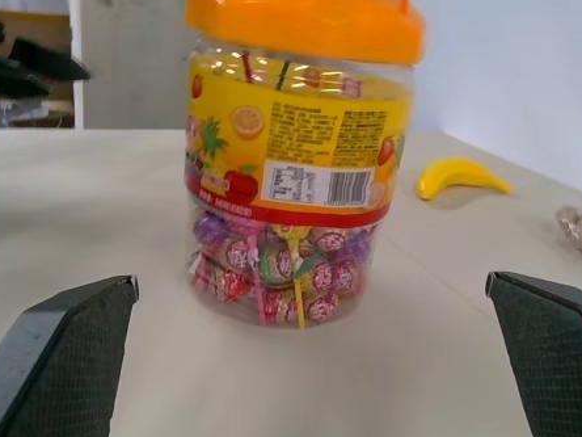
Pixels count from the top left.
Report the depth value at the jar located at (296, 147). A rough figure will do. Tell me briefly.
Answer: 28 cm from the camera.
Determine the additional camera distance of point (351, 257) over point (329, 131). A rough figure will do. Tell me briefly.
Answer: Approximately 5 cm.
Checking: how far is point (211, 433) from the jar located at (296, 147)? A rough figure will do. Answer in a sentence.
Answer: I get 15 cm.
